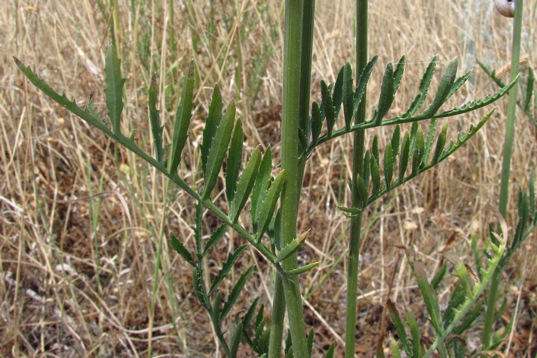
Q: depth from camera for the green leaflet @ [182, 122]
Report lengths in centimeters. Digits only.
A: 25.9
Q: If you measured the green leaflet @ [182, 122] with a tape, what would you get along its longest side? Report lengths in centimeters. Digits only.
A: 3.5
